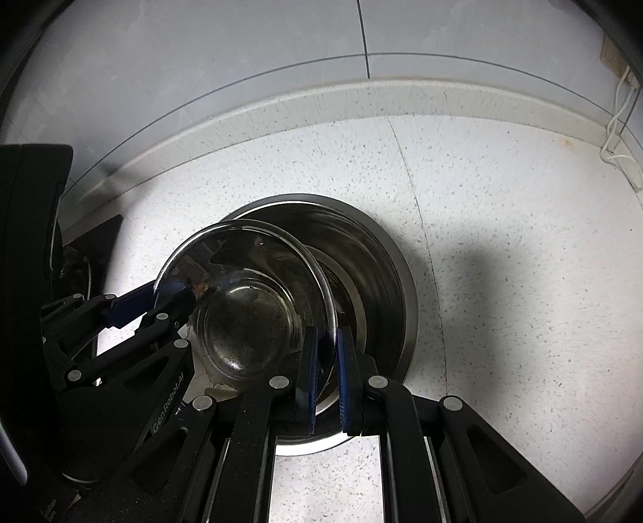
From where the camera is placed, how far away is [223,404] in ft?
0.226

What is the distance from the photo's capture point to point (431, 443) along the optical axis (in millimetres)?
60

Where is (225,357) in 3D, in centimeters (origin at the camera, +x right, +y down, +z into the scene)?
(-6.6, 6.0, 15.6)

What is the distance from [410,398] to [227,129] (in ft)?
1.123

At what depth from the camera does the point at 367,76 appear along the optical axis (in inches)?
8.57

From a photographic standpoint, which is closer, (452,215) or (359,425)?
(359,425)

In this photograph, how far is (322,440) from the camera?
0.124 metres

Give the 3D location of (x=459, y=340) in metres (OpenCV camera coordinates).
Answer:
(0.103, 0.051, 0.155)

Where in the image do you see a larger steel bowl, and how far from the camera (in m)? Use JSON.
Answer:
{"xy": [378, 290], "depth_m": 0.159}

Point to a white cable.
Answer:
(607, 142)

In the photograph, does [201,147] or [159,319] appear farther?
[201,147]

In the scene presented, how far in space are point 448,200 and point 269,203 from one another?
15.8cm

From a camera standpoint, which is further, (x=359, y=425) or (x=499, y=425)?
(x=499, y=425)

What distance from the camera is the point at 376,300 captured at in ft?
0.520

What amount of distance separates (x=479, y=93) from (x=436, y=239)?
0.734 ft

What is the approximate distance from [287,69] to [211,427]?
31.6cm

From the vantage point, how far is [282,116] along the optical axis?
0.259 meters

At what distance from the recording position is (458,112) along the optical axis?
0.756ft

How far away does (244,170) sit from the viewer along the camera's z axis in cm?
26.6
